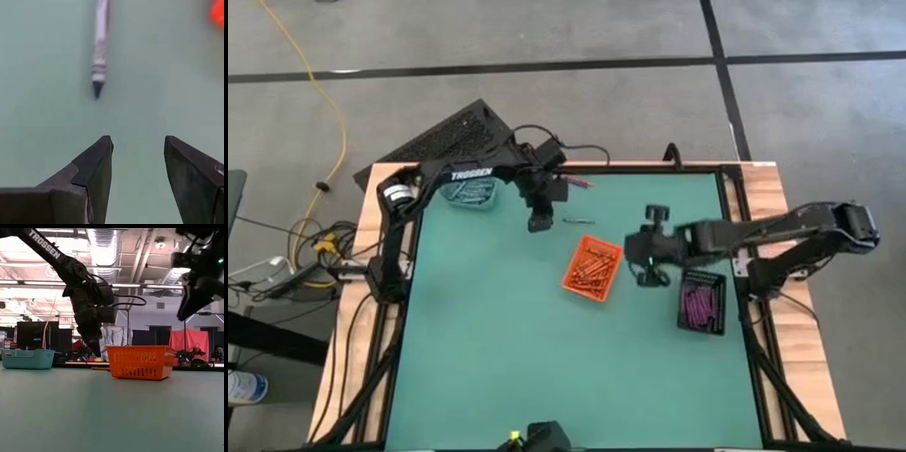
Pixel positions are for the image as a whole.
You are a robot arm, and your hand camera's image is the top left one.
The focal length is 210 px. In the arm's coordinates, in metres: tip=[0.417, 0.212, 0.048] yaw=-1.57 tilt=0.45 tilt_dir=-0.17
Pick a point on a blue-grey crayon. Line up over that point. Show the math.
Blue-grey crayon: pixel (99, 50)
Where the gripper would land: (129, 142)
Offset right in the picture ≈ -0.021 m
Offset up in the picture ≈ 0.061 m
Picture right, in the arm's axes = (cos(yaw), sin(yaw)) = (cos(-1.57), sin(-1.57)) = (0.001, -1.000)
Picture up, in the arm's axes = (-sin(yaw), cos(yaw)) = (1.000, 0.001)
Move = offset right · picture right + offset up · picture up = -0.021 · (0.001, -1.000) + 0.061 · (1.000, 0.001) = (0.061, 0.021) m
Goal = tip + move = (0.417, 0.212) + (0.061, 0.021) = (0.478, 0.233) m
Distance to move = √(0.061² + 0.021²) = 0.065 m
Already lined up (within 0.02 m)? 0.065 ≥ 0.02, so no
